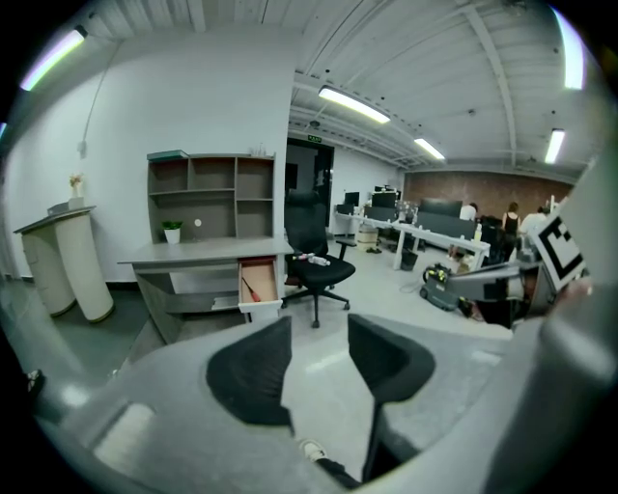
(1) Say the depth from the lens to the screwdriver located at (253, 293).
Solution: 69.3 centimeters
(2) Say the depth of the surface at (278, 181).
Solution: 105.0 centimeters
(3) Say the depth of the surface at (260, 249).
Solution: 77.4 centimeters
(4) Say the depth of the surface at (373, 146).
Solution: 346.6 centimeters
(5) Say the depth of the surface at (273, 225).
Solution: 101.2 centimeters
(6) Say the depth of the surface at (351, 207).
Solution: 332.7 centimeters
